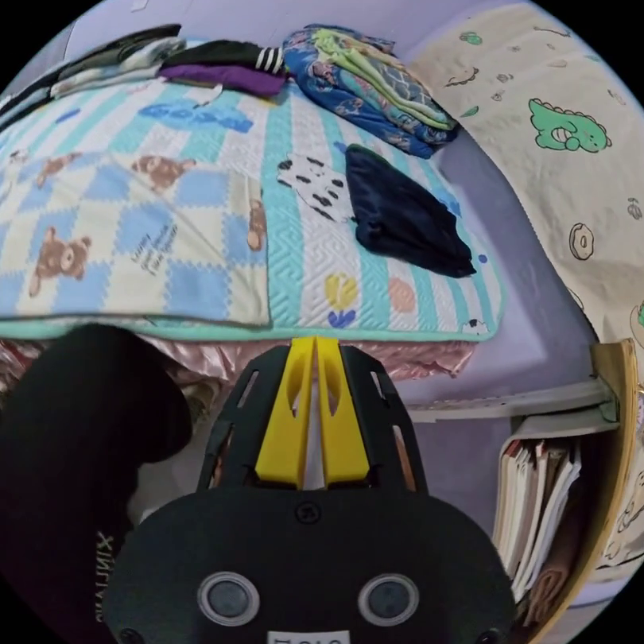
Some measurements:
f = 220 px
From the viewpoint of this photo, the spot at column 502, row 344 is 61.7 centimeters away.
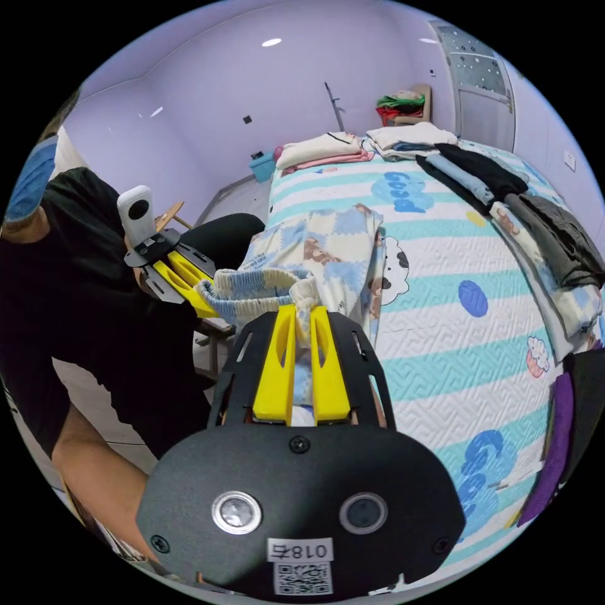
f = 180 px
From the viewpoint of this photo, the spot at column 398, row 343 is 27.8 centimeters away.
